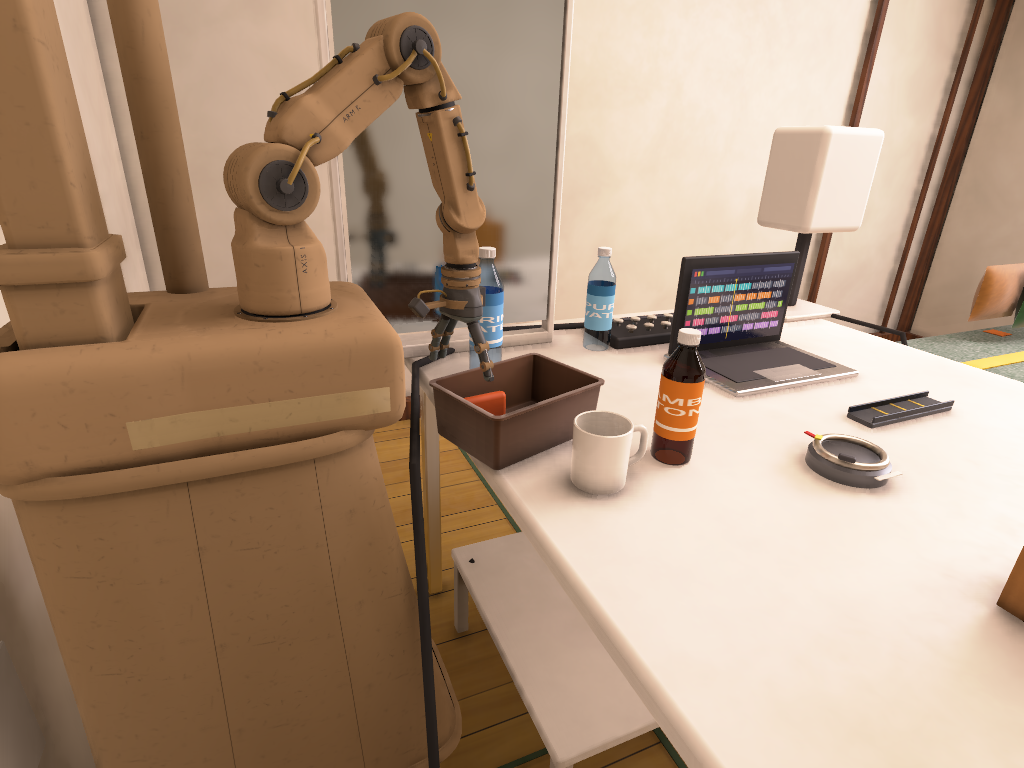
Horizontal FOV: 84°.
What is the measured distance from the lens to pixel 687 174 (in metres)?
2.799

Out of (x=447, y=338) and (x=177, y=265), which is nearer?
(x=177, y=265)

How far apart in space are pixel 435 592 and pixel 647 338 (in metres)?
0.912

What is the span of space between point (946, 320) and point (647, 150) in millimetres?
2447

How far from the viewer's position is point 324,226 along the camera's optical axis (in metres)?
2.225

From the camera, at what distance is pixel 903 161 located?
3360 millimetres

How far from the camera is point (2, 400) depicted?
20.98 inches

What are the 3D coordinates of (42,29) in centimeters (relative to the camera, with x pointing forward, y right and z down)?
(50.9, -42.2, -31.8)

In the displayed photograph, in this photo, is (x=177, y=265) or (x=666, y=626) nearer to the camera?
(x=666, y=626)

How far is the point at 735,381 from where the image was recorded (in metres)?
1.113

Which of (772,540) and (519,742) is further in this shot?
(519,742)

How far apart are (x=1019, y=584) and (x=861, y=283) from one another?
11.765ft

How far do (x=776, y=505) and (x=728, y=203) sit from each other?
2591 millimetres

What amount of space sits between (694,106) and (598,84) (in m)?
0.536

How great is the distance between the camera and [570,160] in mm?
2529

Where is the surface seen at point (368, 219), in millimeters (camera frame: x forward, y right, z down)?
(1077, -272, -312)

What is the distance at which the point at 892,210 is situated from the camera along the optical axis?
3.477 m

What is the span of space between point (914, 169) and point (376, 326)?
3970mm

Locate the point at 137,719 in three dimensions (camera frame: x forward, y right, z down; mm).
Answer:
(703, -464, 416)

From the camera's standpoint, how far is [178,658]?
2.248ft

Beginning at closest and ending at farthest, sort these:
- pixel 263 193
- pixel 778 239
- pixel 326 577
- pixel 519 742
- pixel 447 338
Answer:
1. pixel 263 193
2. pixel 326 577
3. pixel 447 338
4. pixel 519 742
5. pixel 778 239

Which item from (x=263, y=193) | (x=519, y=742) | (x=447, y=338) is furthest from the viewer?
(x=519, y=742)

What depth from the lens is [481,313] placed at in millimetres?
851
